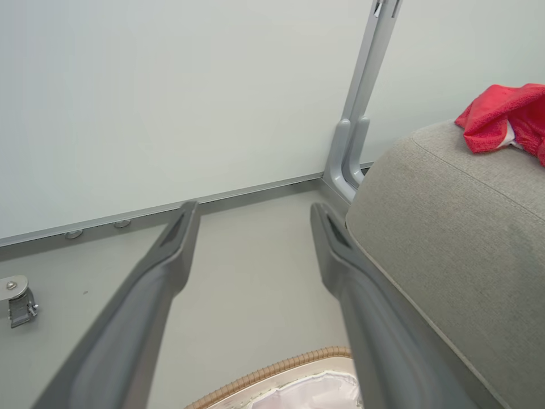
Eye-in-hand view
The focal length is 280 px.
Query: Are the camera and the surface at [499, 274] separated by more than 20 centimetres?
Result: Yes
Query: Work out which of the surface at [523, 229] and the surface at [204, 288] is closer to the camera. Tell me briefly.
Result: Going with the surface at [523, 229].
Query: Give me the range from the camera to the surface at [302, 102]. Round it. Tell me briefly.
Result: I'd estimate 62 centimetres.
